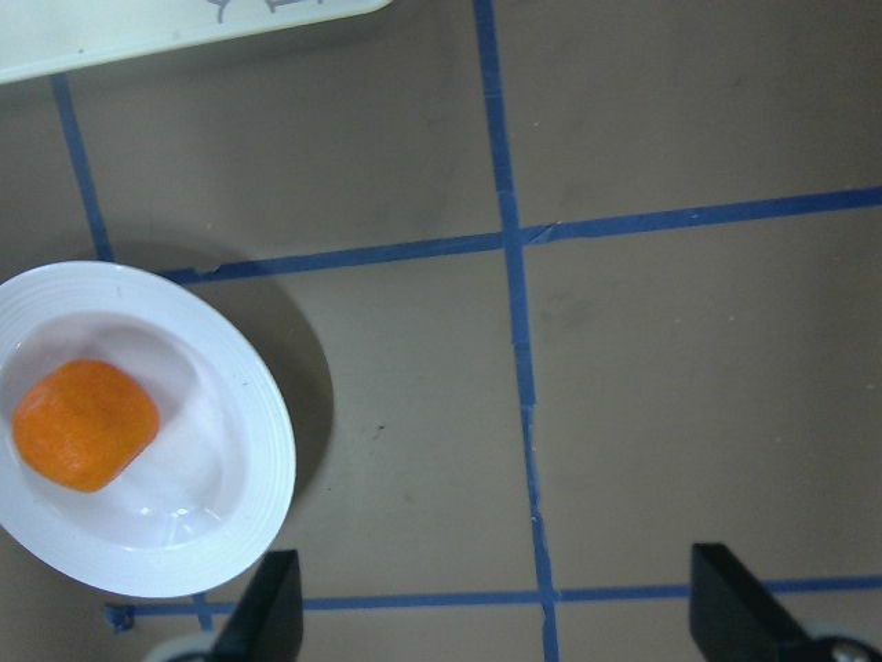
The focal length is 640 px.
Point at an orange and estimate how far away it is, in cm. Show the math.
Location: (84, 421)
Edges: (39, 380), (124, 465)
Apparent size = sqrt((124 - 39)^2 + (465 - 380)^2) = 120 px
Real size ≈ 6.8 cm
Distance from the camera = focal length * real size / apparent size = 640 * 6.8 / 120 = 36.3 cm
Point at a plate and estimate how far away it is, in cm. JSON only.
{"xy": [195, 510], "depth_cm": 42.1}
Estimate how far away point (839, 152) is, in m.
0.332
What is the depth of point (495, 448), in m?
0.400
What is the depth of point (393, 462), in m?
0.410
